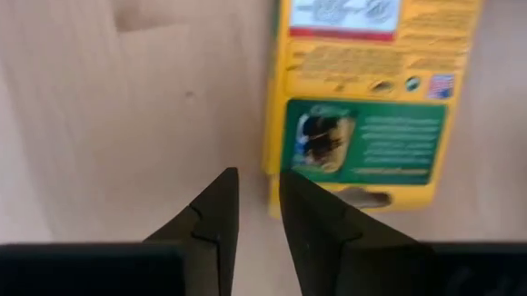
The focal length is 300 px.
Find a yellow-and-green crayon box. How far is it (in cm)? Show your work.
Location: (376, 28)
Endpoints: (269, 83), (458, 98)
Size in the image = √((458 − 269)² + (98 − 83)²) = 190 px
Actual size ≈ 7.1 cm
Depth = focal length × actual size / size in the image = 300 × 7.1 / 190 = 11.2 cm
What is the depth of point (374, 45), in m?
0.10
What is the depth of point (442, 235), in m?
0.14
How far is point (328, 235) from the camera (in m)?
0.07
